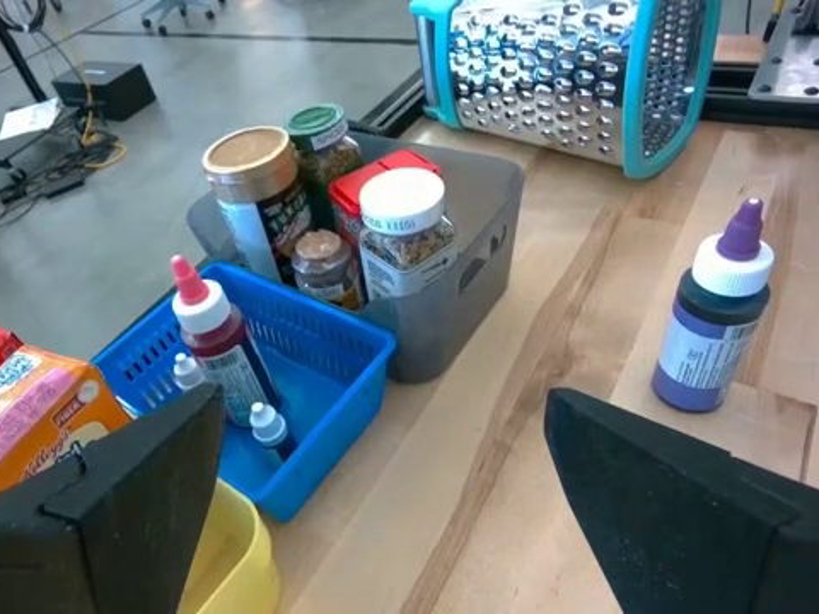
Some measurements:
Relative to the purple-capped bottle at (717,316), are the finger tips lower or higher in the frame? Lower.
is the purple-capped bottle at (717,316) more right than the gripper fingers Yes.
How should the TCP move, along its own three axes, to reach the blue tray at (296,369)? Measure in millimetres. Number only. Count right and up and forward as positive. (-37, -106, 236)
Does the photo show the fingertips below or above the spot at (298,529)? Above.
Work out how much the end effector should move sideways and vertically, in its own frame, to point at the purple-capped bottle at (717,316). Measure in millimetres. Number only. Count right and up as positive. (152, -26)
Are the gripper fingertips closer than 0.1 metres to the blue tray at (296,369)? No.
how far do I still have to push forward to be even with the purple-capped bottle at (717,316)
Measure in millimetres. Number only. 123
